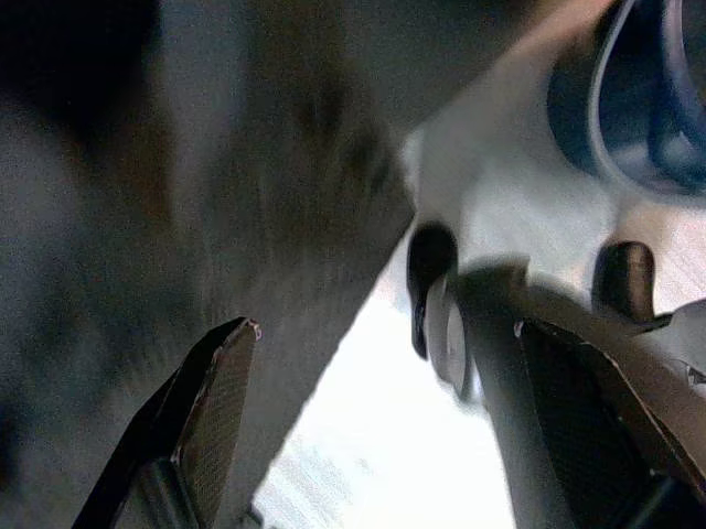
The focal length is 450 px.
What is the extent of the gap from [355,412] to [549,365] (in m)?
0.586

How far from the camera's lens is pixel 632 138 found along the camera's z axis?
410 millimetres

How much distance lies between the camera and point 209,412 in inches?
3.16

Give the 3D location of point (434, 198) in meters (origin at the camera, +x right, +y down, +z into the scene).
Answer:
(0.104, -0.087, 0.607)

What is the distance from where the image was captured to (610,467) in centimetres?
7.4

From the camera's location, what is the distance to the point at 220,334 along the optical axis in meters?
0.095

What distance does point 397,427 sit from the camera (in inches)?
25.73

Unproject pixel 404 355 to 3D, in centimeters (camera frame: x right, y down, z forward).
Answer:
(6.7, 12.9, 63.1)

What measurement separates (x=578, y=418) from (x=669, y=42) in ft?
1.195

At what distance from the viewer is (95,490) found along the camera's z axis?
6.3 centimetres

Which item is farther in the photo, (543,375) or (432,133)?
(432,133)

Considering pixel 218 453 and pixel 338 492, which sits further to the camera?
pixel 338 492

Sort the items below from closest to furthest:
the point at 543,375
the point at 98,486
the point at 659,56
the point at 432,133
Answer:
1. the point at 98,486
2. the point at 543,375
3. the point at 659,56
4. the point at 432,133

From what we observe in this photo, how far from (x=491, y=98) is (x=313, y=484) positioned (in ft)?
1.977

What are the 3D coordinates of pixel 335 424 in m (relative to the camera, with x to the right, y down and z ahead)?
(-0.030, 0.234, 0.651)

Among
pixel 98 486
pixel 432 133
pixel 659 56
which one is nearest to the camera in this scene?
pixel 98 486

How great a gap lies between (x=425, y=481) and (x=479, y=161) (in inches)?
18.48

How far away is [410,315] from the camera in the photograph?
606mm

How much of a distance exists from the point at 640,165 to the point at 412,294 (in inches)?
11.50

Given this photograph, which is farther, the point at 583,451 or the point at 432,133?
the point at 432,133

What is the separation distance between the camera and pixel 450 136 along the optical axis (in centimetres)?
58.9

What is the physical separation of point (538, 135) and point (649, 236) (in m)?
0.208

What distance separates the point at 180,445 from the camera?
6.9 cm
